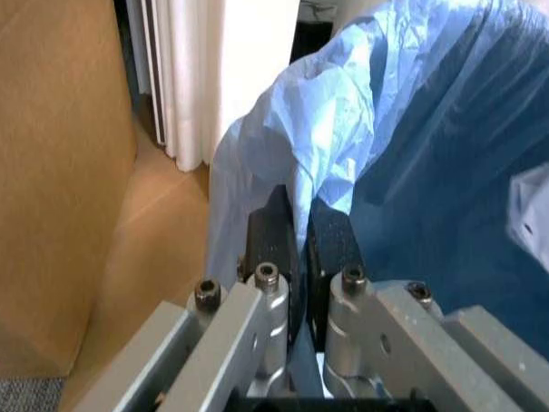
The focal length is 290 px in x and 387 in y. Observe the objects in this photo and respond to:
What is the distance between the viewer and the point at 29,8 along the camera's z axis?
251 mm

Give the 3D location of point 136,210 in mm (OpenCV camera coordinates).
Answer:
(-239, 5, 503)

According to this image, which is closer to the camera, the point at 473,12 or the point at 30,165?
the point at 473,12

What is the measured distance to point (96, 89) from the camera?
1.212 ft

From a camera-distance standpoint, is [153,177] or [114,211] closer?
[114,211]

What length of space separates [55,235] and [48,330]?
0.272 feet

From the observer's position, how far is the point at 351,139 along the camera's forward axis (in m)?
0.13

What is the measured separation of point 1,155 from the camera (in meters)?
0.24

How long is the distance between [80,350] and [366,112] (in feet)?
1.47

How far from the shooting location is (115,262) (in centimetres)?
45.7

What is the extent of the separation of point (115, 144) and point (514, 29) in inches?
18.37

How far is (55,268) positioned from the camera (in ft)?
1.07

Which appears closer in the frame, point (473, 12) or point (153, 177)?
point (473, 12)

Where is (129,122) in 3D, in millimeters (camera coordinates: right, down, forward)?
(-242, -105, 482)

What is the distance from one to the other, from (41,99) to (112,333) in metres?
0.26

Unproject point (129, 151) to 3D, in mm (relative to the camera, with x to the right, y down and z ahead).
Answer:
(-249, -71, 497)

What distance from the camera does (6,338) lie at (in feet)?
0.94

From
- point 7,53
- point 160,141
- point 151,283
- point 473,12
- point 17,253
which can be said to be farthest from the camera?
point 160,141

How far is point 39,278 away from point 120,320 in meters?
0.14

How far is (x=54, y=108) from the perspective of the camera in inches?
11.63

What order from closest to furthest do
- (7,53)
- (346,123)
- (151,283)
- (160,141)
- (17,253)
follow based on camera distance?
(346,123) < (7,53) < (17,253) < (151,283) < (160,141)

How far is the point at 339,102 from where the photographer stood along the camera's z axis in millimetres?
120

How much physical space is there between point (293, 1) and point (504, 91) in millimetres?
329
